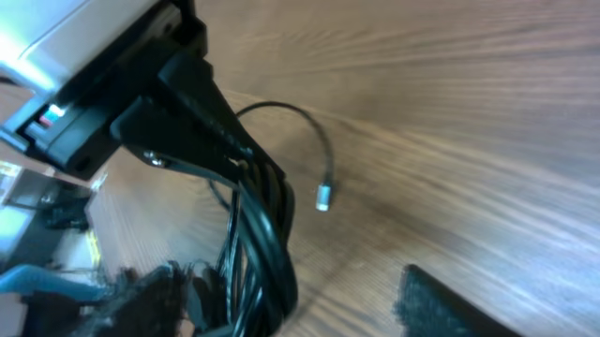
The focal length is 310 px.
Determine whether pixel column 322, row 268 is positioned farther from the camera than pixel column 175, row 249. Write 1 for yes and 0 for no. 0
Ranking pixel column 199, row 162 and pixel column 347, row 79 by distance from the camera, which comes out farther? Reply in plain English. I'd go with pixel column 347, row 79.
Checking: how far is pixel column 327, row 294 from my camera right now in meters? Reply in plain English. The camera is 0.282 meters from pixel column 327, row 294.
